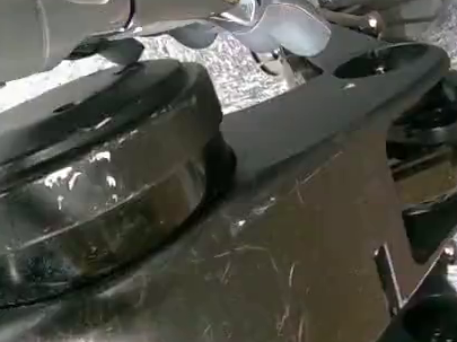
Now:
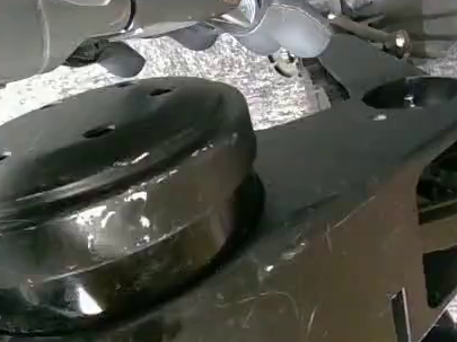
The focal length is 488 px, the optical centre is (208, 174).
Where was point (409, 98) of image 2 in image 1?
[380, 69]
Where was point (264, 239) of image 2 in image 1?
[234, 197]
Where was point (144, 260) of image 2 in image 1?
[116, 220]
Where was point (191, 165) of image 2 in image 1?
[150, 125]
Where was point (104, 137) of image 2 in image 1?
[70, 109]
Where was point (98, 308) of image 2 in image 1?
[77, 272]
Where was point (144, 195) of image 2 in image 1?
[108, 155]
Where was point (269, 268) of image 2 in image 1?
[240, 223]
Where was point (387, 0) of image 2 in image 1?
out of view
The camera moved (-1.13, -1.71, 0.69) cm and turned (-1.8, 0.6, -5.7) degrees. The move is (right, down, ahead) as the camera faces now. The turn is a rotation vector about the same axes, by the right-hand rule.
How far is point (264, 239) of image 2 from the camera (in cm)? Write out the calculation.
Same point in image 1: (234, 197)
Lens distortion: small
Corrected for the turn = (234, 197) rotated by (1.8, -0.6, 5.7) degrees = (227, 184)
Parallax in y = 184 - 239 = -55 px
Pixels from centre = 184 - 174 = 10 px
Depth = (focal length * move down - pixels from centre * move ahead) / parallax = (488 * (-1.71) - 10 * 0.69) / (-55) = (-834.48 - 6.9) / (-55) = -841.38 / (-55) = 15.3 cm
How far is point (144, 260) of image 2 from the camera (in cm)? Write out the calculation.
Same point in image 1: (116, 220)
Lens distortion: small
Corrected for the turn = (116, 220) rotated by (1.8, -0.6, 5.7) degrees = (108, 195)
Parallax in y = 195 - 260 = -65 px
Pixels from centre = 195 - 174 = 21 px
Depth = (focal length * move down - pixels from centre * move ahead) / parallax = (488 * (-1.71) - 21 * 0.69) / (-65) = (-834.48 - 14.49) / (-65) = -848.97 / (-65) = 13.1 cm
